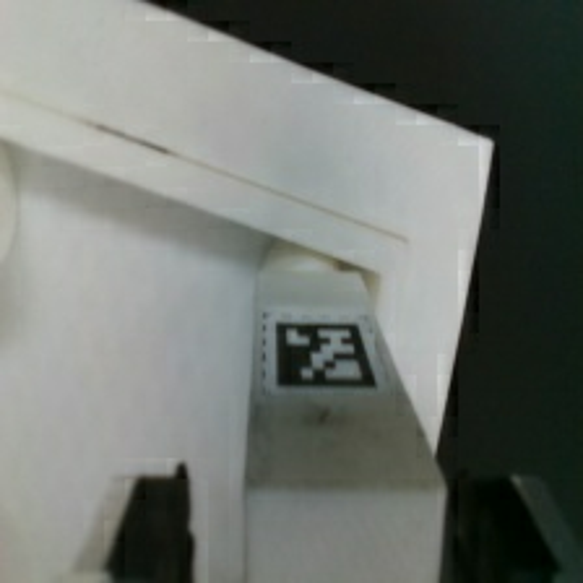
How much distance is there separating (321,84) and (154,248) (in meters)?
0.070

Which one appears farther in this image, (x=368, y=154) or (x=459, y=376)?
(x=459, y=376)

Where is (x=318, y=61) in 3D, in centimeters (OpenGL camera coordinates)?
(0.8, 4.4, -14.2)

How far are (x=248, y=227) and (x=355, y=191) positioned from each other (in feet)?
0.146

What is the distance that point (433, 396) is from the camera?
0.438 feet

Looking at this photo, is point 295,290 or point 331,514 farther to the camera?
point 295,290

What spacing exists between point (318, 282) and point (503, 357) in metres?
0.091

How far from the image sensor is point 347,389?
0.267 ft

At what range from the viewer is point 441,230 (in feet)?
0.412

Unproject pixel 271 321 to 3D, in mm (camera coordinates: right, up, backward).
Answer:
(-6, -5, -100)

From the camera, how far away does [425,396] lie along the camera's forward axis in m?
0.133

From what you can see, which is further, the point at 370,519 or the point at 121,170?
the point at 121,170

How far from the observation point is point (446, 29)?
143 mm

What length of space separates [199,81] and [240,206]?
0.073 feet

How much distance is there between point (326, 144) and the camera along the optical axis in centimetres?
11.8

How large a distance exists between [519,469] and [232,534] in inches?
4.79

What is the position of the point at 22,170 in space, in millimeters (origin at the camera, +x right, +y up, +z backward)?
(-93, 22, -140)

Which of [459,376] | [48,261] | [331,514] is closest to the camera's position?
[331,514]

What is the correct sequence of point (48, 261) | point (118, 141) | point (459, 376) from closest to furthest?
point (118, 141) < point (48, 261) < point (459, 376)

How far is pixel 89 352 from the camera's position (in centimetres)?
15.2

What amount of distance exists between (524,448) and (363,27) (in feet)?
0.391

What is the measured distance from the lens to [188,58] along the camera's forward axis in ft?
0.366

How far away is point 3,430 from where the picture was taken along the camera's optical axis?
155 mm
